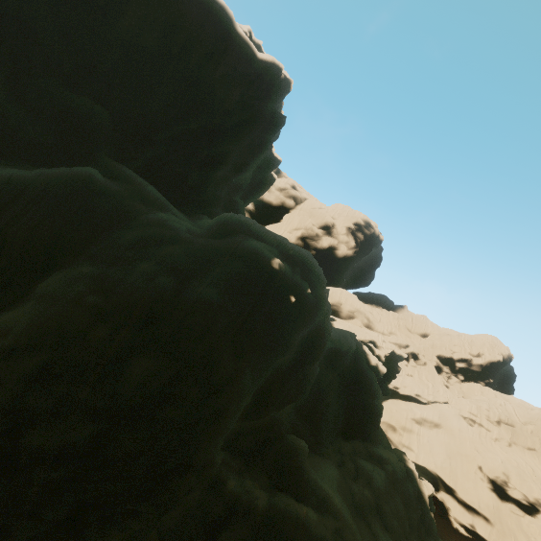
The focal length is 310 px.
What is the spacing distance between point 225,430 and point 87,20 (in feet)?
91.6

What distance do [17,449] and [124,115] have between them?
24.1 meters

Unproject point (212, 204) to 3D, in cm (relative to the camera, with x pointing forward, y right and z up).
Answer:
(3147, -597, 663)

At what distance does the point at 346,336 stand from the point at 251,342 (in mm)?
19818

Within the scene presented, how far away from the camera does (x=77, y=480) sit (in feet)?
39.6

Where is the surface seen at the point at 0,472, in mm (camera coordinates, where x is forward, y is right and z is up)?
(11379, -10580, -7927)

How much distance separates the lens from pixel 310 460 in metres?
22.2

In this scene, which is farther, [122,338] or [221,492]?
[221,492]

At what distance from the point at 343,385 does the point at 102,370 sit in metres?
23.8

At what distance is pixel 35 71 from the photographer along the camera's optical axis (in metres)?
20.7

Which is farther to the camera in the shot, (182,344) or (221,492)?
(221,492)

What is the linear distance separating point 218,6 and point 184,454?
32676mm

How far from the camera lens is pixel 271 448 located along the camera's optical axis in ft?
68.7

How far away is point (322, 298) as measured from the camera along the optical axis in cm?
1945

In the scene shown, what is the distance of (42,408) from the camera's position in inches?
440

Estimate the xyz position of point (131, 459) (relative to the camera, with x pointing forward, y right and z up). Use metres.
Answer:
(11.87, -5.58, -7.64)

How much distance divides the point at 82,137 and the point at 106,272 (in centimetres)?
1306

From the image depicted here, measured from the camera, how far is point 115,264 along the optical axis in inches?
628

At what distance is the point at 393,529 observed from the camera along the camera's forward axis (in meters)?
21.4

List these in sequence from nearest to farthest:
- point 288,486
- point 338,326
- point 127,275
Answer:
point 127,275 → point 288,486 → point 338,326

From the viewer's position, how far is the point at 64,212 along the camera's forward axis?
17366 mm

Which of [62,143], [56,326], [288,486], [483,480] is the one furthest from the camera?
[483,480]

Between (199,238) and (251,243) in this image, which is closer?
(251,243)
